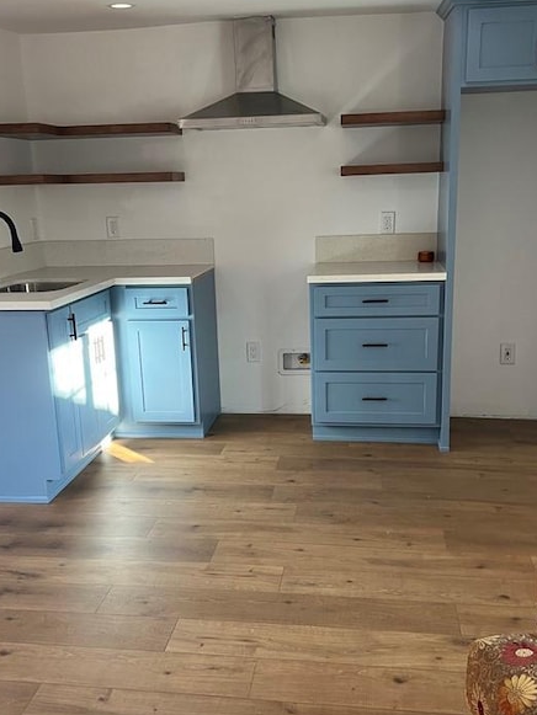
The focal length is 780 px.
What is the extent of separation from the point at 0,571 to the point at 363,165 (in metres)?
2.77

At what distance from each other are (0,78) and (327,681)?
355cm

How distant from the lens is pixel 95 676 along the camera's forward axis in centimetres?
232

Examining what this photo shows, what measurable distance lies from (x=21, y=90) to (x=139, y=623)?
324 centimetres

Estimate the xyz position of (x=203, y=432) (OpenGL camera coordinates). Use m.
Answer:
(-0.37, -0.43, -4.39)

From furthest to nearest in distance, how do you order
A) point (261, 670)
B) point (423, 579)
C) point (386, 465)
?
point (386, 465) → point (423, 579) → point (261, 670)

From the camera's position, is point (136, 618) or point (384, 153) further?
point (384, 153)

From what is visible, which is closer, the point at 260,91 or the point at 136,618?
the point at 136,618

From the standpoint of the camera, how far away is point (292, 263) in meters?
4.53

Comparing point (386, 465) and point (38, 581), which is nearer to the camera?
point (38, 581)

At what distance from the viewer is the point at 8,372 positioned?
3.49m

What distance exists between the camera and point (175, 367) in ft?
13.9

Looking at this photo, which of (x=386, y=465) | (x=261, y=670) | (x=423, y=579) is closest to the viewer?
(x=261, y=670)

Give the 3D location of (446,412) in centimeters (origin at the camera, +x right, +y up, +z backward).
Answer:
(93, -29, -404)

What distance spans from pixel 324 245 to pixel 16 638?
2.74m

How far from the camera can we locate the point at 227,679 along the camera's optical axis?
7.51ft

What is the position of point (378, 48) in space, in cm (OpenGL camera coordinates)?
(59, 165, -423)

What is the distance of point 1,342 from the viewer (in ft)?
11.3

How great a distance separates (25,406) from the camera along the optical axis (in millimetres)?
3518

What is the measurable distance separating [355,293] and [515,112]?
1.32 meters

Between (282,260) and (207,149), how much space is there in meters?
0.76

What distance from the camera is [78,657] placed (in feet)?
7.93

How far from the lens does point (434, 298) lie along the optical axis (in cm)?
393
